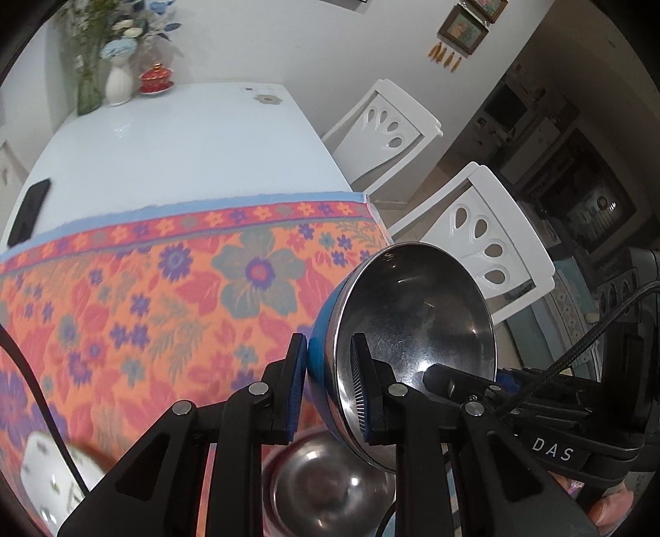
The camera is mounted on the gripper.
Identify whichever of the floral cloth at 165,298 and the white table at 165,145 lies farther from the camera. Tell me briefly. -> The white table sits farther back.
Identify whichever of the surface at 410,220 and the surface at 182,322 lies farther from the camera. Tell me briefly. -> The surface at 410,220 sits farther back.
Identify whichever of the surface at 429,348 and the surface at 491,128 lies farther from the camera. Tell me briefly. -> The surface at 491,128 sits farther back.
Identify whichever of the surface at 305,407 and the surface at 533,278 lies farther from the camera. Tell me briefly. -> The surface at 533,278 sits farther back.
